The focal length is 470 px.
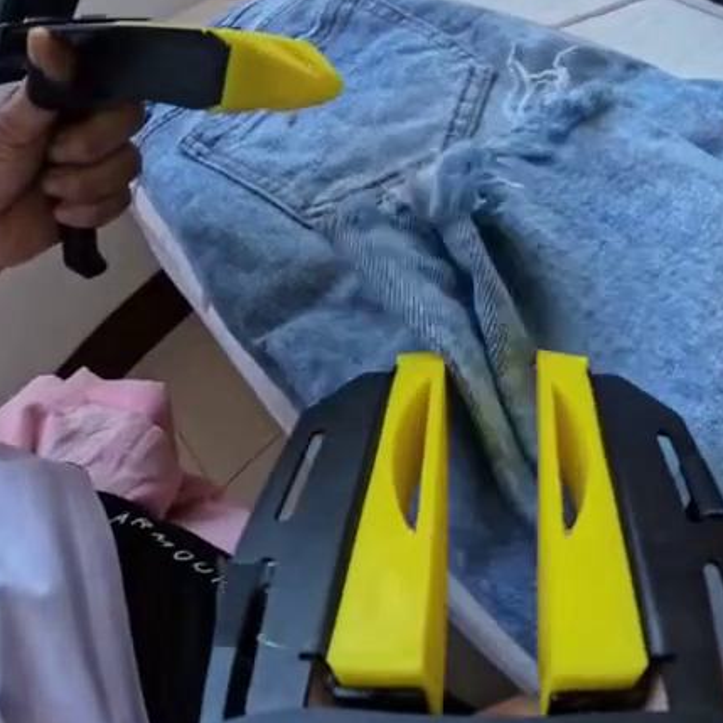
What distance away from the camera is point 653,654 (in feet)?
0.159

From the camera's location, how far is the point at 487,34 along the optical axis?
27.8cm

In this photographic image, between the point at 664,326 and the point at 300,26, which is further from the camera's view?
the point at 300,26

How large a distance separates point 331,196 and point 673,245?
18.2 centimetres

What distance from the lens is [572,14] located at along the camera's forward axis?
1.318 feet

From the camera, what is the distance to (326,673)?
61 millimetres

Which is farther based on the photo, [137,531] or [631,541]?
[137,531]

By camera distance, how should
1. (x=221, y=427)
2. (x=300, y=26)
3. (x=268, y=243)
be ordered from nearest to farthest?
(x=268, y=243) < (x=300, y=26) < (x=221, y=427)

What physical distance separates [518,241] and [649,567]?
0.533 feet

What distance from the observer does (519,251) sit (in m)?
0.195

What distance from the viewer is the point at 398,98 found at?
27.7 cm

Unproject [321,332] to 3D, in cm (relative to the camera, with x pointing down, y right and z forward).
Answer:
(-1.4, -2.0, 23.6)

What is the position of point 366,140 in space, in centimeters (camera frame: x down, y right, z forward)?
(-13.1, -0.3, 27.1)

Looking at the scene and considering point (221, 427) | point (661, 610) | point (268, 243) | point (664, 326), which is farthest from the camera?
point (221, 427)

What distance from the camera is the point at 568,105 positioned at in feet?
0.702

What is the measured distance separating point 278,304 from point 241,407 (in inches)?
37.96

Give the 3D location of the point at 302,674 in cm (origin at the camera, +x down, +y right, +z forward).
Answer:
(4.4, -1.1, 5.9)

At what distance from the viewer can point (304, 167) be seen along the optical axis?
280 mm

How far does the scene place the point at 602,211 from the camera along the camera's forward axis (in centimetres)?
19.3

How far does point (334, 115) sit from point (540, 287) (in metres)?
0.189

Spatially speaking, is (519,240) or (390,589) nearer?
(390,589)

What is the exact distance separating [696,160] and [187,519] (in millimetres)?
549

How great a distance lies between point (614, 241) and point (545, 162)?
59 mm
